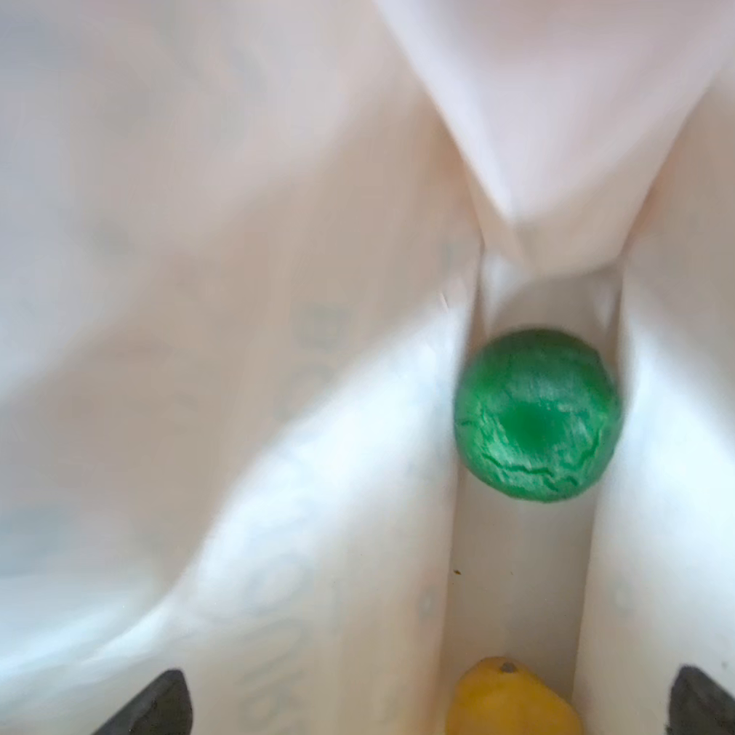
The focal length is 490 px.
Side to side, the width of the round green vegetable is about 0.064 metres.
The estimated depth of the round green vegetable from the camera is 0.181 metres.
